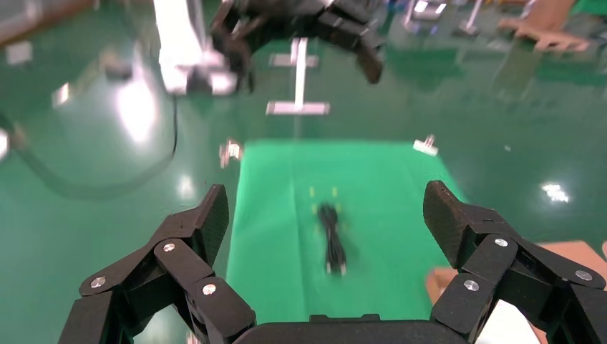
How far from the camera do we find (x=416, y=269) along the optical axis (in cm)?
63.5

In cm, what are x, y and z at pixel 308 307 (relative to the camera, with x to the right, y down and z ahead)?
(0.6, 23.7, 55.8)

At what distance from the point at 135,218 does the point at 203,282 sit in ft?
2.18

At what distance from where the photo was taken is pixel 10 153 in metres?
0.75

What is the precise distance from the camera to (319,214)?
71.4 centimetres

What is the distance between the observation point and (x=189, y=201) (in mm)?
705

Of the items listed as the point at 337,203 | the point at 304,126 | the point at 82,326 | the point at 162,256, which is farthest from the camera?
the point at 304,126

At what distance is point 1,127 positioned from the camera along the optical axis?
0.82m

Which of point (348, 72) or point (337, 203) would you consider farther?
point (348, 72)

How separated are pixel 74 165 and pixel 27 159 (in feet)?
0.37

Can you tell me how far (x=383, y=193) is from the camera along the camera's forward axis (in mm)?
786

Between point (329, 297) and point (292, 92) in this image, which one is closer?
point (329, 297)

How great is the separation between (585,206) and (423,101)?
0.58 metres

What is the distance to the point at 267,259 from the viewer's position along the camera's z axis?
2.034ft

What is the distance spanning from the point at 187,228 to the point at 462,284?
89 millimetres

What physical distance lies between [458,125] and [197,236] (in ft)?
3.71

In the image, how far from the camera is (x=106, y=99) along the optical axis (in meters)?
0.96

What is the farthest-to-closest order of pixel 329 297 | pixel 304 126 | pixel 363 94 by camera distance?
1. pixel 363 94
2. pixel 304 126
3. pixel 329 297

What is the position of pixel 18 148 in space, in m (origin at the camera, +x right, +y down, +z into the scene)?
(-0.713, -0.066, 0.767)

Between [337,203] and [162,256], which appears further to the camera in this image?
[337,203]

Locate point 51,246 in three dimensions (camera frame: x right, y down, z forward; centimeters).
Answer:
(-48.5, 13.5, 59.1)

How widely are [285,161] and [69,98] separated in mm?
704

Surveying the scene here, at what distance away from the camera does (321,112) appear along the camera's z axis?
3.372 feet
